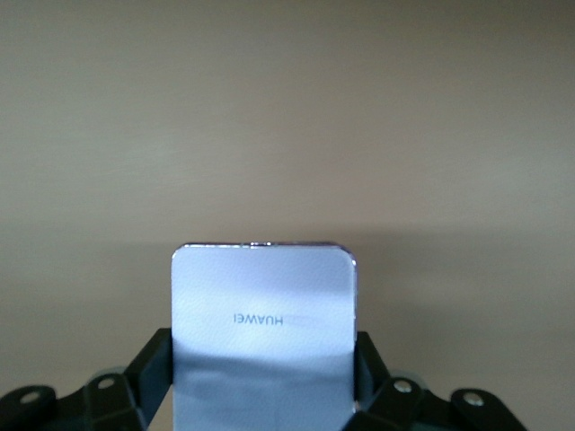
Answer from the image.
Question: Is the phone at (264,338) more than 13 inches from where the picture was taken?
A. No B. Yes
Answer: A

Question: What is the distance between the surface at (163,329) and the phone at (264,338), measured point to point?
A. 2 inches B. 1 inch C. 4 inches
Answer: A

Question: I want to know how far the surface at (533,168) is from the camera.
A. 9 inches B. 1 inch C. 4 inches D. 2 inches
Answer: A

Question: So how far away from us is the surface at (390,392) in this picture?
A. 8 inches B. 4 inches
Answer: B

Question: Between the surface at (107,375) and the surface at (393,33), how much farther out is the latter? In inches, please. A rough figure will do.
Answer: 5 inches

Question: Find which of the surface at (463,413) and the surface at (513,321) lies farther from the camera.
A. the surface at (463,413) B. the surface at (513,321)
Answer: B

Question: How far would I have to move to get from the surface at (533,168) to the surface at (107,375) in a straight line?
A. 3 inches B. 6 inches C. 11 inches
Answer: C

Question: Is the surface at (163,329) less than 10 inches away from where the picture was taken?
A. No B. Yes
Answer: B

